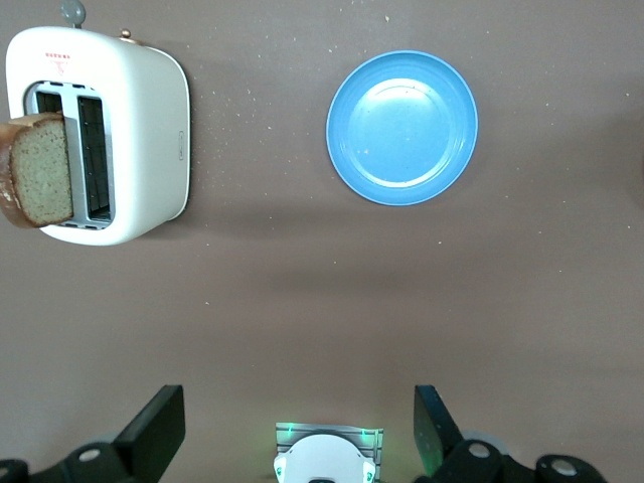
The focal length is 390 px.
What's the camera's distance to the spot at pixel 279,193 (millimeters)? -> 573
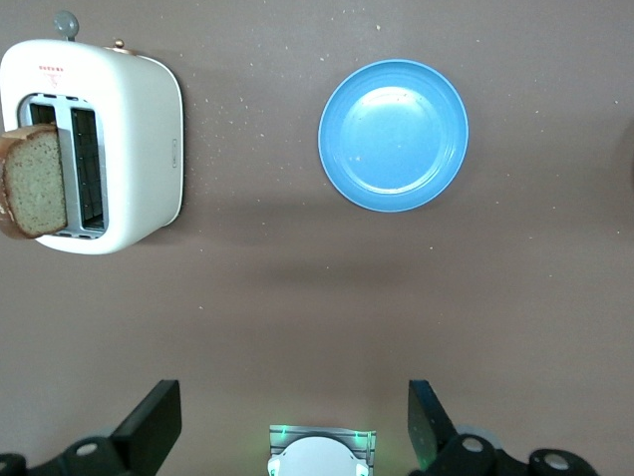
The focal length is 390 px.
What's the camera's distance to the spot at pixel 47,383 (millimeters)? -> 698
